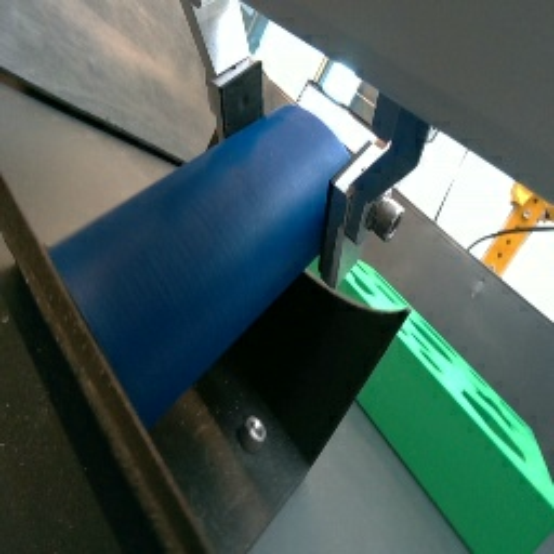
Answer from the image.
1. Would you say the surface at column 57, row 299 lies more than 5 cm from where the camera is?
yes
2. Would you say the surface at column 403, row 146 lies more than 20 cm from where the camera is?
no
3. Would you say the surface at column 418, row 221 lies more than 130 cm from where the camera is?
no
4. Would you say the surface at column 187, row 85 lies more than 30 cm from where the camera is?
yes
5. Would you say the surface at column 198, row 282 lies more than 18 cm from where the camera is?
no
